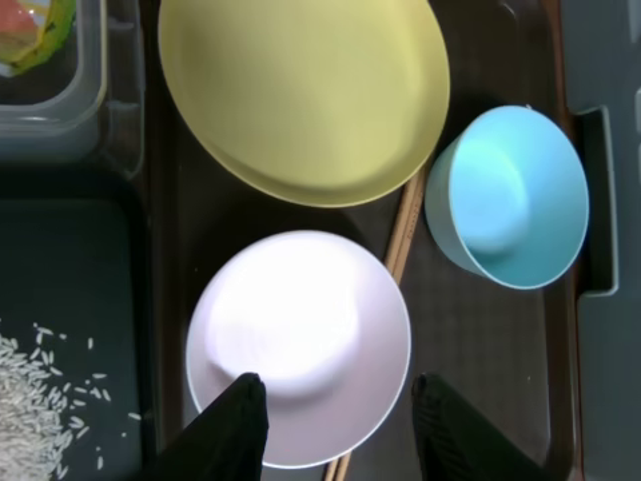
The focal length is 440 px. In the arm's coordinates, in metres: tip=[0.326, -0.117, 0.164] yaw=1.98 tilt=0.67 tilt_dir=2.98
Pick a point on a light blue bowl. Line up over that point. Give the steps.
Light blue bowl: at (506, 195)
Going straight down, the gripper lands at: (223, 326)
Error right in the picture ~ 0.210 m
Error up in the picture ~ 0.091 m
Picture right, in the arm's axes = (cos(yaw), sin(yaw)) = (cos(1.98), sin(1.98)) = (-0.398, 0.917)
Picture up, in the arm's axes = (-sin(yaw), cos(yaw)) = (-0.917, -0.398)
Move = error right * picture right + error up * picture up = 0.210 * (-0.398, 0.917) + 0.091 * (-0.917, -0.398) = (-0.167, 0.156) m
New position = tip + move = (0.326, -0.117) + (-0.167, 0.156) = (0.159, 0.039) m
Length of the move = sqrt((-0.167)**2 + 0.156**2) = 0.229 m
Lined up before the move (within 0.02 m)? 0.229 >= 0.02, so no
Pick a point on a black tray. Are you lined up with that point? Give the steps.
Black tray: at (43, 226)
Going straight down, the gripper lands at: (223, 326)
Error right in the picture ~ -0.090 m
Error up in the picture ~ 0.052 m
Picture right, in the arm's axes = (cos(yaw), sin(yaw)) = (cos(1.98), sin(1.98)) = (-0.398, 0.917)
Picture up, in the arm's axes = (-sin(yaw), cos(yaw)) = (-0.917, -0.398)
Move = error right * picture right + error up * picture up = -0.090 * (-0.398, 0.917) + 0.052 * (-0.917, -0.398) = (-0.012, -0.103) m
New position = tip + move = (0.326, -0.117) + (-0.012, -0.103) = (0.314, -0.220) m
Length of the move = sqrt((-0.012)**2 + (-0.103)**2) = 0.104 m
Lined up (within 0.02 m)? 0.104 >= 0.02, so no
